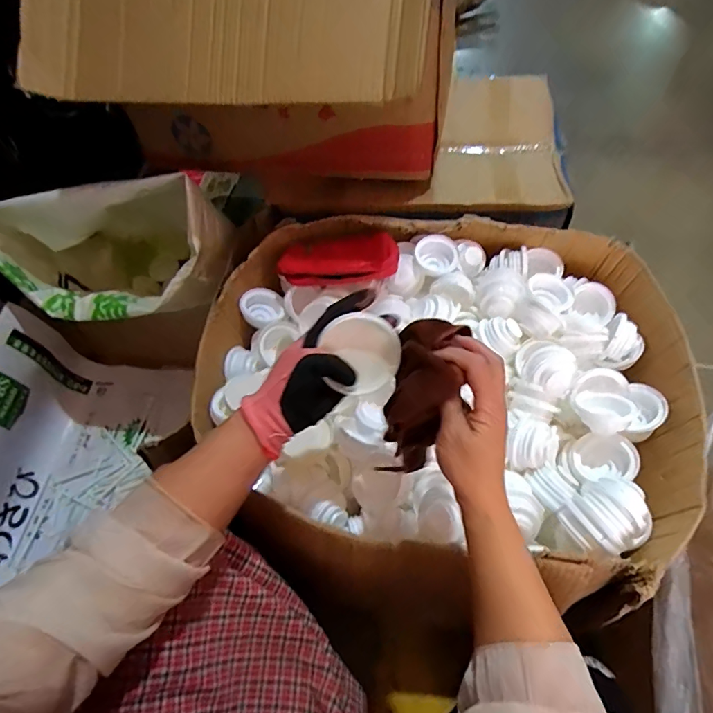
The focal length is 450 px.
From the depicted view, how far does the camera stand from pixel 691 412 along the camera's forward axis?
22.01 inches

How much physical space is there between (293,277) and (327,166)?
275 mm

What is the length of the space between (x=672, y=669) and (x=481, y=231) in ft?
2.024

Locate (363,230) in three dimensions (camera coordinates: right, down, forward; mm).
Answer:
(12, -215, 766)

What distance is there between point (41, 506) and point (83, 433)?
154mm

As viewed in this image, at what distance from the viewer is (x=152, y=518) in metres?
0.376

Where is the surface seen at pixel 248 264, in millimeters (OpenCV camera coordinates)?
(-174, -148, 718)

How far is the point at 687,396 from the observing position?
57.0 cm

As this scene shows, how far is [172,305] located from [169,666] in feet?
1.771

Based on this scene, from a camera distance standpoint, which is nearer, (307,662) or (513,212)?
(307,662)

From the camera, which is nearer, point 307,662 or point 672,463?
point 307,662

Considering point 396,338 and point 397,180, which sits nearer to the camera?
point 396,338

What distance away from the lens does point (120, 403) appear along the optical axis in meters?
0.993

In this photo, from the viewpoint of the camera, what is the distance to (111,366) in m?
0.999

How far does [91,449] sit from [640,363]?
3.384ft

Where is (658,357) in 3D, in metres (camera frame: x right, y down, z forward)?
(0.426, 0.001, 0.631)

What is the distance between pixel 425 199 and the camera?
857 millimetres

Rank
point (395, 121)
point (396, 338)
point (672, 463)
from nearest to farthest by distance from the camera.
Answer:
point (396, 338)
point (672, 463)
point (395, 121)

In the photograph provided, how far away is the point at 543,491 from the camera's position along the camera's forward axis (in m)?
0.571

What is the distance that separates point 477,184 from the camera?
0.887 m

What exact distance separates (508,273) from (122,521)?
615mm

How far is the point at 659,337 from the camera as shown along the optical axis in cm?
63.5

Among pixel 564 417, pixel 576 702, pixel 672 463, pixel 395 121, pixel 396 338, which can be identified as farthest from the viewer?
pixel 395 121
